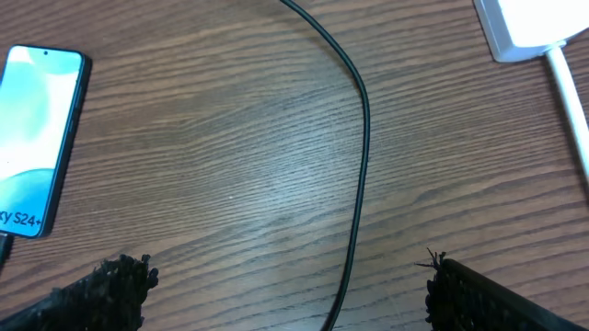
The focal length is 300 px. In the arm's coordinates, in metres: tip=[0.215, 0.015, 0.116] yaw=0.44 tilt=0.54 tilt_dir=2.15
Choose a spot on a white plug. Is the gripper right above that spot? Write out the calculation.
White plug: at (530, 27)
Where the gripper would land: (307, 230)
Error right in the picture ≈ 0.147 m
Error up in the picture ≈ 0.135 m
Picture right, in the arm's axes = (cos(yaw), sin(yaw)) = (cos(0.44), sin(0.44)) = (0.905, 0.426)
Picture up, in the arm's axes = (-sin(yaw), cos(yaw)) = (-0.426, 0.905)
Move = error right × picture right + error up × picture up = 0.147 × (0.905, 0.426) + 0.135 × (-0.426, 0.905) = (0.076, 0.185) m
New position = tip + move = (0.215, 0.015) + (0.076, 0.185) = (0.291, 0.200) m
Length of the move = √(0.076² + 0.185²) = 0.200 m
Lined up (within 0.02 m)? 0.200 ≥ 0.02, so no
